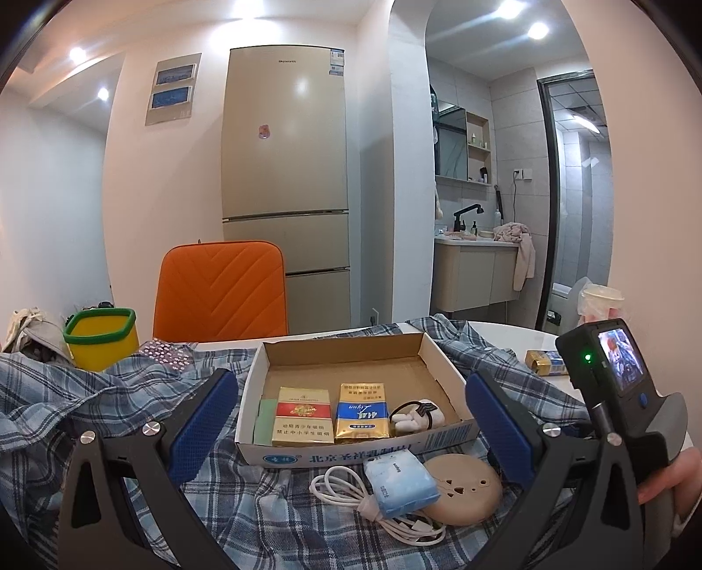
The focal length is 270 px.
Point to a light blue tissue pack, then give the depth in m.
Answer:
(401, 485), 0.148 m

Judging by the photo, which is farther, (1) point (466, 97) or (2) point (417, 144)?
(1) point (466, 97)

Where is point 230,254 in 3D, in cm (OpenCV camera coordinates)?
(-25.4, -8.2, 53.1)

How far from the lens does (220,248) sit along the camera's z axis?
53.6cm

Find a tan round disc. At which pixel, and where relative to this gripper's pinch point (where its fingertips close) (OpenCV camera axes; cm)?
(463,489), offset (9.1, 12.2, 2.8)

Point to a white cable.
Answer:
(346, 487)

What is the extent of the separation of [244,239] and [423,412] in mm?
945

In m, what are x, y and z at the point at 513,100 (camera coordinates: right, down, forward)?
(1.330, -1.566, 1.459)

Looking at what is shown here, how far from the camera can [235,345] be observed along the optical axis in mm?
458

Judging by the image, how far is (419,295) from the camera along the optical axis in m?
1.40

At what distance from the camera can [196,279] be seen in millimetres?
533

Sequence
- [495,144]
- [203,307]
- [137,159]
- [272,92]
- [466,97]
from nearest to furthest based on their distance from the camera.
[203,307]
[272,92]
[137,159]
[466,97]
[495,144]

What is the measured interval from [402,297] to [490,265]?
25.00 inches

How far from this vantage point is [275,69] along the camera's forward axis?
812 mm

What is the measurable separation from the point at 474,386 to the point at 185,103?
1848 millimetres

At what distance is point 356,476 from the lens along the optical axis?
0.19m

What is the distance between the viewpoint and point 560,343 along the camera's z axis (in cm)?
13.3

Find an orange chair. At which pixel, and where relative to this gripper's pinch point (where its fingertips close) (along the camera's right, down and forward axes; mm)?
(219, 284), offset (-279, -52, 400)

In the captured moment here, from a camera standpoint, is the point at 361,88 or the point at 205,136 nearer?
the point at 205,136

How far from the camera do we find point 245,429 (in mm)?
220

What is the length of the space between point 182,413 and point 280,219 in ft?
3.34

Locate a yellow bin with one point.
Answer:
[101,338]

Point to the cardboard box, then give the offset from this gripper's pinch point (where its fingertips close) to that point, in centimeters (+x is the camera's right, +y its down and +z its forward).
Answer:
(438, 355), offset (11.8, 4.8, 20.6)
